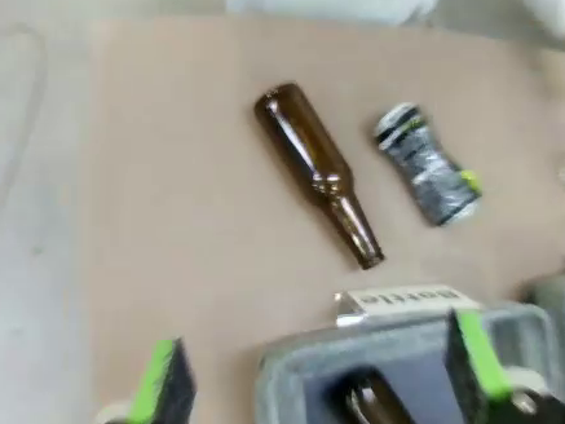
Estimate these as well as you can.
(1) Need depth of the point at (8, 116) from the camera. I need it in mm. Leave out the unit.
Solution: 1220
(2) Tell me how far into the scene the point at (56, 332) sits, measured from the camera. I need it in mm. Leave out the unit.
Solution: 1123
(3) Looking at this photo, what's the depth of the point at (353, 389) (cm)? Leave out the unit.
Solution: 39.8
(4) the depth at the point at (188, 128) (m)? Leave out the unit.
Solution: 0.461
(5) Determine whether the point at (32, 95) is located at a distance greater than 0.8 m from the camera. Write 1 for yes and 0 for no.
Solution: 1
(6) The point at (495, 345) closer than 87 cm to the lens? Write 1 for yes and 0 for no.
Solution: 1
